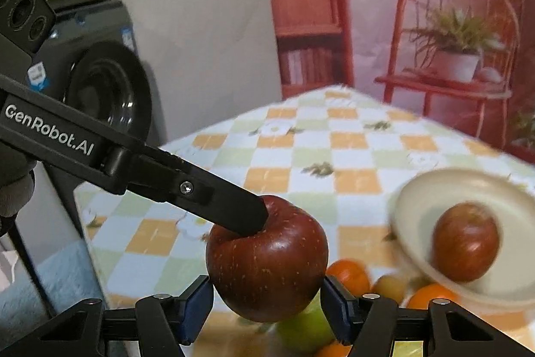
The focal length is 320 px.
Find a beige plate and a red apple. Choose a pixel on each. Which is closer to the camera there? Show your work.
Beige plate: at (527, 273), depth ≈ 22.4 cm
Red apple: at (265, 274), depth ≈ 12.4 cm
Compare the depths: 12.4 < 22.4
Answer: red apple
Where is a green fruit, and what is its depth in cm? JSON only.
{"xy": [306, 331], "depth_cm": 19.3}
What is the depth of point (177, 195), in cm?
11.7
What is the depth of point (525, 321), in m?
0.19
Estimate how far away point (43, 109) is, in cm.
7.6
